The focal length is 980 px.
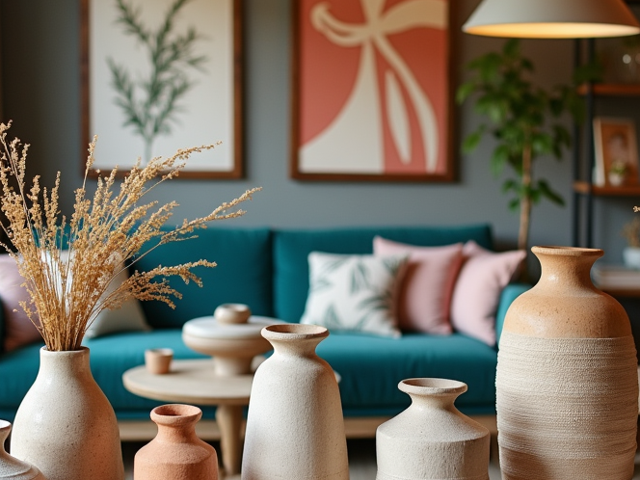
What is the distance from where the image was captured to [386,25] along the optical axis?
4881 millimetres

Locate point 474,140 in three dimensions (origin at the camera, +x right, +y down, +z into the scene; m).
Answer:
(0.72, -0.46, 4.54)

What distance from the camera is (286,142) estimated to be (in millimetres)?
4928

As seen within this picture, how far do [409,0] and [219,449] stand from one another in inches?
92.8

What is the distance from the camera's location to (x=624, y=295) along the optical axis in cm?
462

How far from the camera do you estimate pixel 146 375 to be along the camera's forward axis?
133 inches

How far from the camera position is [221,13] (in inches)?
190

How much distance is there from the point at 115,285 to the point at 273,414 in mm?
2635

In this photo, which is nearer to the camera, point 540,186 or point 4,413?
point 4,413

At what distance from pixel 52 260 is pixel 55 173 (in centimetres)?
354

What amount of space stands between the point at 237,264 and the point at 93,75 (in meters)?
1.19

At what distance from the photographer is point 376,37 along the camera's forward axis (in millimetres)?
4882

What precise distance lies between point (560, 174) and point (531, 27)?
6.72ft

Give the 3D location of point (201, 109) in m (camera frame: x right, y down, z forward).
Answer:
(-0.58, -0.64, 4.86)

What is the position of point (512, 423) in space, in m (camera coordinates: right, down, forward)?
(0.30, 0.29, 1.52)

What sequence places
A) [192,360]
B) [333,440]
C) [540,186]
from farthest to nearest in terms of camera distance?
[540,186], [192,360], [333,440]

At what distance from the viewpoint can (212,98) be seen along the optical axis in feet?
16.0

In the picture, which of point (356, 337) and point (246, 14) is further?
point (246, 14)

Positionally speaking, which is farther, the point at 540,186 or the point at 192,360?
the point at 540,186

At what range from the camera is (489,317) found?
4176mm

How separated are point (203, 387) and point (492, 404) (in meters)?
1.30

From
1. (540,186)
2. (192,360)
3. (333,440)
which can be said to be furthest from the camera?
(540,186)

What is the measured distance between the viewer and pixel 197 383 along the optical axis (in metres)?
3.25
